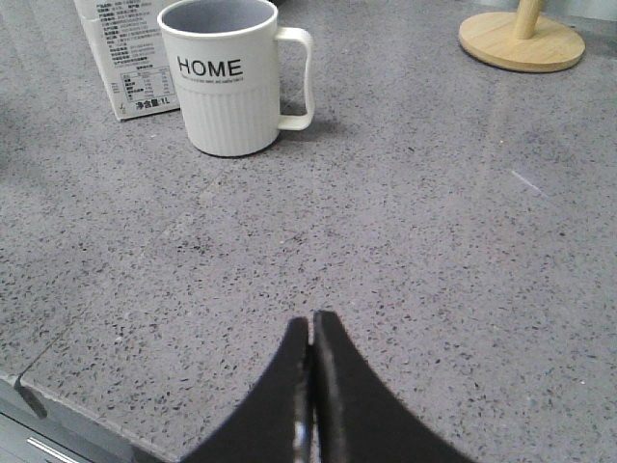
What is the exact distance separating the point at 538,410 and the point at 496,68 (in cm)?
35.9

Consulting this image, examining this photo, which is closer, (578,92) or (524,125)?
(524,125)

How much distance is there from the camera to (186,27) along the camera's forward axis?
1.111ft

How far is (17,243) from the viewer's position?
29.8cm

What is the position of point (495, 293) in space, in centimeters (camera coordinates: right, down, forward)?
(10.1, 4.0, 26.3)

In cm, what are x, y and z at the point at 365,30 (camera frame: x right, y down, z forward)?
(6.2, -22.4, 55.6)

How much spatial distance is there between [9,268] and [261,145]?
7.27 inches

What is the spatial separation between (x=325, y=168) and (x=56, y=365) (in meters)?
0.21

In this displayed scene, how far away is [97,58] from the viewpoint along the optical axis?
36.7cm

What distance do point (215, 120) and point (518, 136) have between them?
23.9 centimetres

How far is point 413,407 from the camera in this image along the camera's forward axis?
21.5 centimetres

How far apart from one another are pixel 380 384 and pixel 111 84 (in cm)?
37.2

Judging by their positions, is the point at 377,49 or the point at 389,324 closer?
the point at 389,324

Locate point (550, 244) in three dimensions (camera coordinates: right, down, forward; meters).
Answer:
(0.146, 0.014, 0.291)

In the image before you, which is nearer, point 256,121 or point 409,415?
point 409,415

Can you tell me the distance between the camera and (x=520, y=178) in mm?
341

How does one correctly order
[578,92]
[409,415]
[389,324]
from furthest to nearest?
[578,92]
[389,324]
[409,415]

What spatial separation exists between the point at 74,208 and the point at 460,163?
276 millimetres

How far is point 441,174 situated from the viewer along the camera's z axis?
0.35 m

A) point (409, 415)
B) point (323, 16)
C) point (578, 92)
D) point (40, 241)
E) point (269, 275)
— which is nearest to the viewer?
point (409, 415)

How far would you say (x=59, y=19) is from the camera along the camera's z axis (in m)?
0.60

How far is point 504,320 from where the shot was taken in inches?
9.81

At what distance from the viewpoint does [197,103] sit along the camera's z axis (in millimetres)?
332
